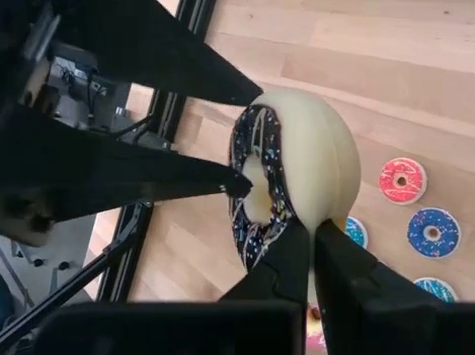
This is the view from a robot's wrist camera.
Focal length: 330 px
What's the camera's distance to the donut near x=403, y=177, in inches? about 13.8 inches
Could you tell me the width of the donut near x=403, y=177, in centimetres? about 4.8 centimetres
